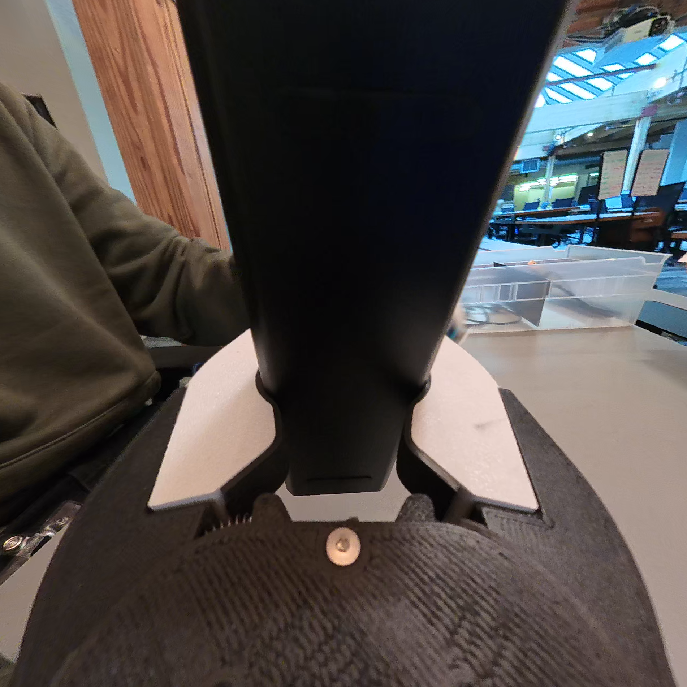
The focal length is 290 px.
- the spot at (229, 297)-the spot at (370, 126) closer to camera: the spot at (370, 126)
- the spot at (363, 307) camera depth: 0.06 m
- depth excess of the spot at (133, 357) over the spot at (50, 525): 0.13 m
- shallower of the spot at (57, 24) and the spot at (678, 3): the spot at (57, 24)
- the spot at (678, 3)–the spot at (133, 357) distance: 6.69 m
